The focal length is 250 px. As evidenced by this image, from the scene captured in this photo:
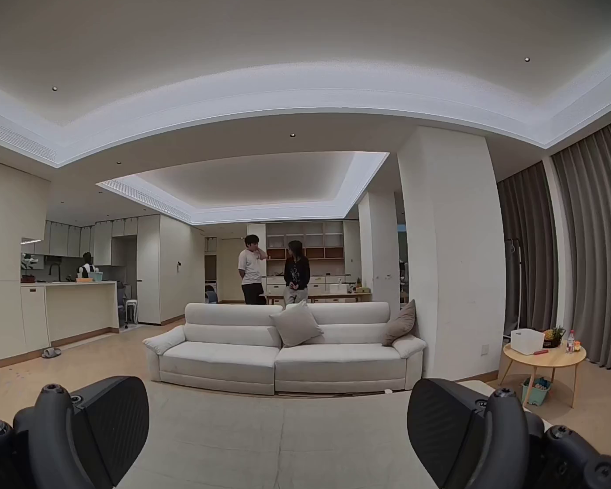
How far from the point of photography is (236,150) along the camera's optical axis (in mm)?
2403

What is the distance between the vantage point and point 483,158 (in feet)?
6.381

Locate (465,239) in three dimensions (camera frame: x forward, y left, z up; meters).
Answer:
(1.869, -1.372, 0.062)

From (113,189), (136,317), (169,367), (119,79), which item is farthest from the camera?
(136,317)

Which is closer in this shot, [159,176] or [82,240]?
[159,176]

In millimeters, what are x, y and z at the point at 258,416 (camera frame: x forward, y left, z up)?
(897, 191, -744)

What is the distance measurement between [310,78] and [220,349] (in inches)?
103.96

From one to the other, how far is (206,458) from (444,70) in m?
2.954

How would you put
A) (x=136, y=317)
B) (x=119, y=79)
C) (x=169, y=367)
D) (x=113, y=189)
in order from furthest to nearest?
(x=136, y=317) > (x=113, y=189) > (x=169, y=367) > (x=119, y=79)

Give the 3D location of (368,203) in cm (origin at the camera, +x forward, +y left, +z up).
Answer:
(402.9, -104.8, 68.5)

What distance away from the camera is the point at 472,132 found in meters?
1.949

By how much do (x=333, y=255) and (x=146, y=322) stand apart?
4.558 meters

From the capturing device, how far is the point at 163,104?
1.813 m

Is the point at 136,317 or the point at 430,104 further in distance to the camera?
the point at 136,317

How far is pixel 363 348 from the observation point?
7.152 feet

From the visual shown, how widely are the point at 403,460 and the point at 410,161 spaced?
2.361m

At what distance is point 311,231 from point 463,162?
14.441 ft

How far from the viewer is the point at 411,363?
73.78 inches

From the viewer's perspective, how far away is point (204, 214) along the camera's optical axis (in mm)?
5946

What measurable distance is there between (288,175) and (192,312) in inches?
103.12

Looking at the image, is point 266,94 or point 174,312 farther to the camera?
point 174,312

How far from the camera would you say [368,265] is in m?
4.156

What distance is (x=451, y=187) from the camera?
1917 mm
